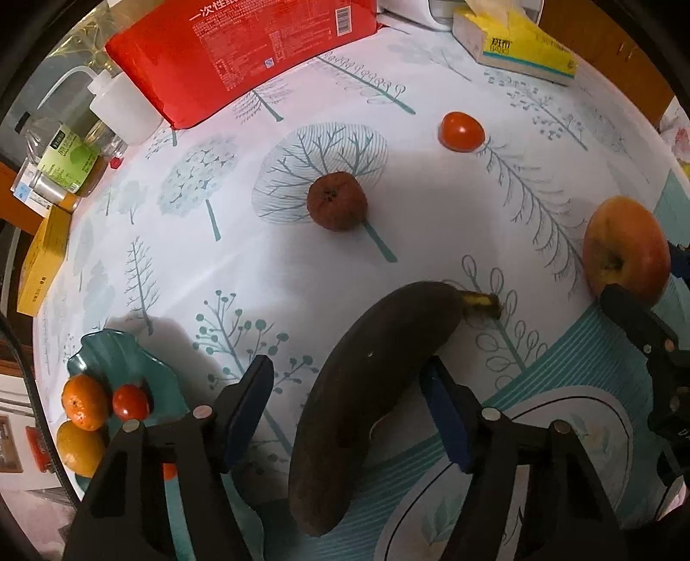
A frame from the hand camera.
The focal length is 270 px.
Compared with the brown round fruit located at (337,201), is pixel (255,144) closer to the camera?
no
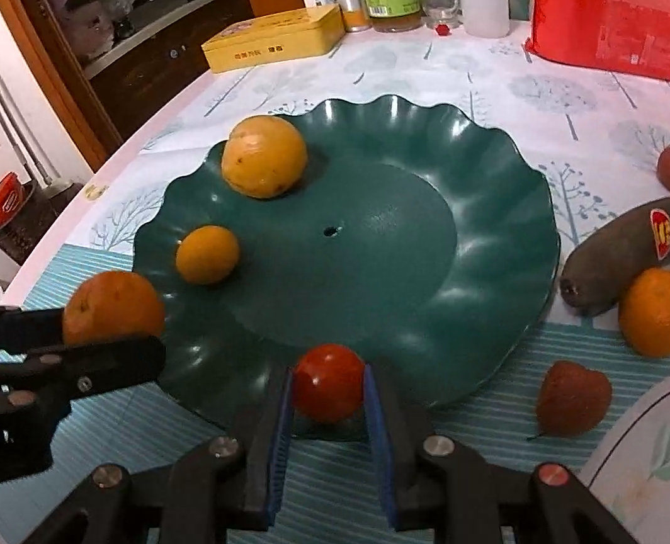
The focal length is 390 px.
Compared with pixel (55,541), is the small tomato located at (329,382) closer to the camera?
no
